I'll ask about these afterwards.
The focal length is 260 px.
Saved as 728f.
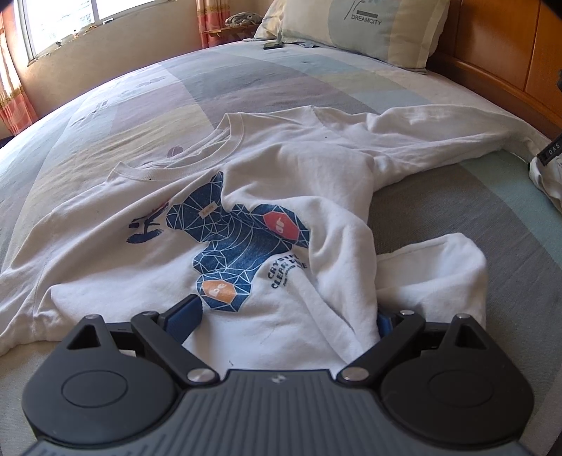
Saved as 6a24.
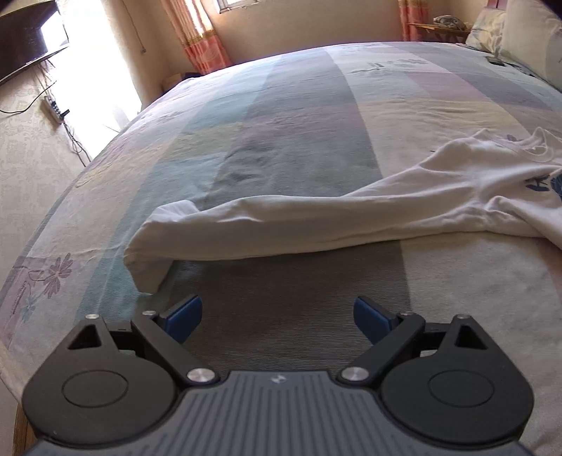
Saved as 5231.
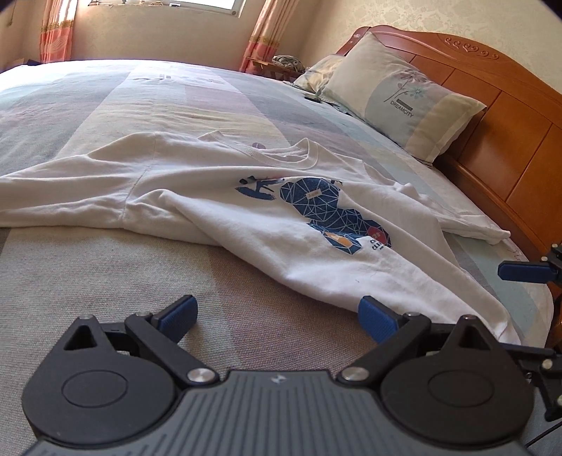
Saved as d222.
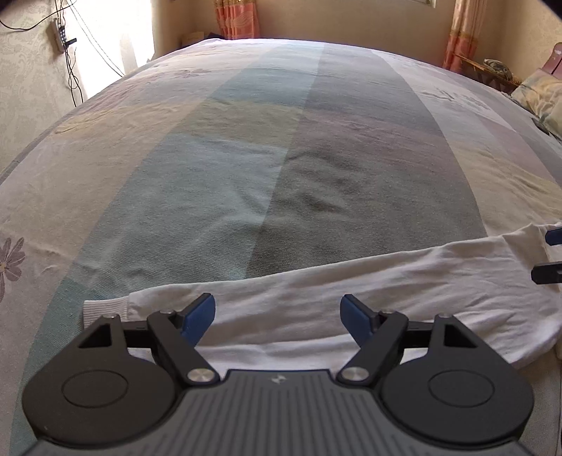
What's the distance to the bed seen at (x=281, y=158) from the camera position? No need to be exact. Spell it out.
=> two hundred eighty-seven millimetres
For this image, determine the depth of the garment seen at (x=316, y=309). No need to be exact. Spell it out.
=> one hundred seventy-five millimetres
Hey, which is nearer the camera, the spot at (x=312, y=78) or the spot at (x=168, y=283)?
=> the spot at (x=168, y=283)
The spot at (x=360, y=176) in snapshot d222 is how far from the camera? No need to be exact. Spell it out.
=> two hundred sixty-nine millimetres
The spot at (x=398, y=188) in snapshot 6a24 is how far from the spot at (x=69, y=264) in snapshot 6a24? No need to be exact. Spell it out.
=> five hundred thirty-three millimetres
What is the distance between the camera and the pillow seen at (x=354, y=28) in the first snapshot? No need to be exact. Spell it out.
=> five hundred eighty millimetres
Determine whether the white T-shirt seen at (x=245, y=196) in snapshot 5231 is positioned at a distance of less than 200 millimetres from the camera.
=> no
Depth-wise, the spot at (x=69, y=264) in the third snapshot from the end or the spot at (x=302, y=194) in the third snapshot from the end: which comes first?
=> the spot at (x=302, y=194) in the third snapshot from the end
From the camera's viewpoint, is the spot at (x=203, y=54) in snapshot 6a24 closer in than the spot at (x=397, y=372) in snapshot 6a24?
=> no
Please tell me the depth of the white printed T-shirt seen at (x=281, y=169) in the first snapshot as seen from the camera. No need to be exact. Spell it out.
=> one hundred ninety-seven millimetres
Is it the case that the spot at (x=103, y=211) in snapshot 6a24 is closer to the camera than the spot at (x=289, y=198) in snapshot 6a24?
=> no
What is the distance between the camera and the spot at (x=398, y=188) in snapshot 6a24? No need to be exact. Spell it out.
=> two hundred fifty-nine millimetres
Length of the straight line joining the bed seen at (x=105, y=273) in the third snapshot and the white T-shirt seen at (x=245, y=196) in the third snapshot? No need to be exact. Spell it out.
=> one hundred fifty-seven millimetres
